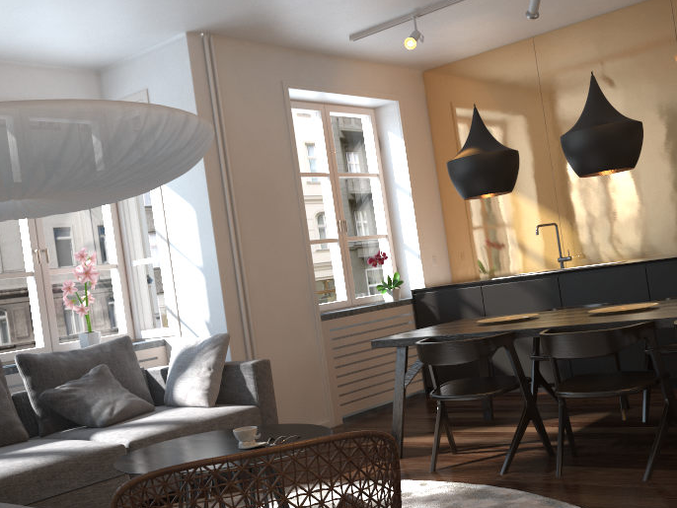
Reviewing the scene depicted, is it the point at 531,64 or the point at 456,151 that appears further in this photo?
the point at 456,151

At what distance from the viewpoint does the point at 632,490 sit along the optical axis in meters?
3.74

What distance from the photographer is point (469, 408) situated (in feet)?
20.8

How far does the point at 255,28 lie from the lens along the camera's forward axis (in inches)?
230

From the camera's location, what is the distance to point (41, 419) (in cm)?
473

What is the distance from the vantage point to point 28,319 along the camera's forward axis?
51165 millimetres

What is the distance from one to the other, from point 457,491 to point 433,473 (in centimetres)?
46

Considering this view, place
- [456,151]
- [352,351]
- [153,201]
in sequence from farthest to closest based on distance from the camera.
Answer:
[456,151] > [352,351] > [153,201]

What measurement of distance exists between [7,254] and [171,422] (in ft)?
166

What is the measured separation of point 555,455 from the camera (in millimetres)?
4551

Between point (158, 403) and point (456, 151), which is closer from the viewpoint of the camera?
point (158, 403)

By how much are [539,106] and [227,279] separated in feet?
10.3

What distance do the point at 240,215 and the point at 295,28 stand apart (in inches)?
52.6

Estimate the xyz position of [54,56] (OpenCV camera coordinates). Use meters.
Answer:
(-1.89, -1.32, 5.74)

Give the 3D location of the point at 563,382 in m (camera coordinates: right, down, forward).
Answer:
(1.09, 0.63, 4.33)

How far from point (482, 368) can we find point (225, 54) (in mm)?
2711

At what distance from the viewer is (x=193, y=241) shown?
226 inches

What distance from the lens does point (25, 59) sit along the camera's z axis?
570 cm

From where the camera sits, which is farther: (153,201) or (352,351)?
(352,351)

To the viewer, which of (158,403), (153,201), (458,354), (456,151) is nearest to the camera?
(458,354)

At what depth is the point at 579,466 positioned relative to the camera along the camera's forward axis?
4269mm

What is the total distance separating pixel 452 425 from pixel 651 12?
11.3ft

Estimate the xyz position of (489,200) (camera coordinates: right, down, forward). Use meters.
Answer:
(1.29, -0.45, 7.59)
